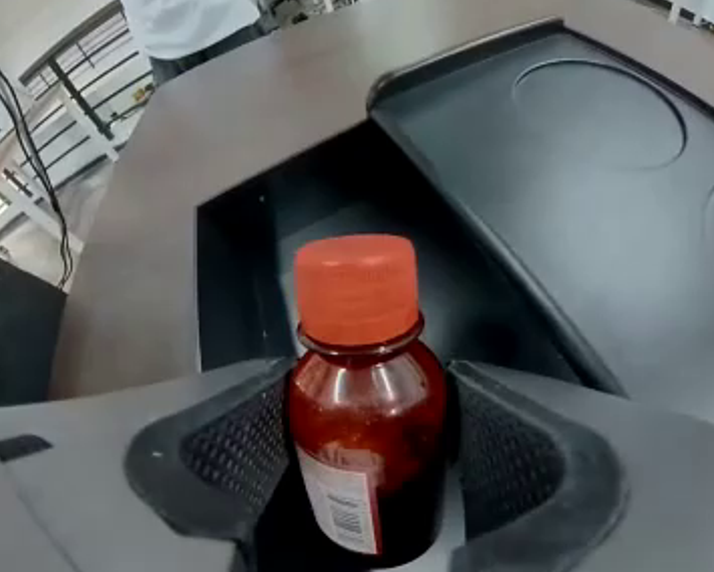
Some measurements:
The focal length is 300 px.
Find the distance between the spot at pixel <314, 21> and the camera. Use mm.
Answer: 412 millimeters
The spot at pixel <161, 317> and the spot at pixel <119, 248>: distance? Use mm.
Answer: 120 millimeters
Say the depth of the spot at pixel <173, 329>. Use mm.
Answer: 222 millimeters
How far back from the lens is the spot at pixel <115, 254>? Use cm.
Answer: 27.6 centimeters
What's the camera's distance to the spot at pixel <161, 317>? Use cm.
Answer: 22.9 centimeters
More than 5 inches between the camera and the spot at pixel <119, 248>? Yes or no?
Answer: yes
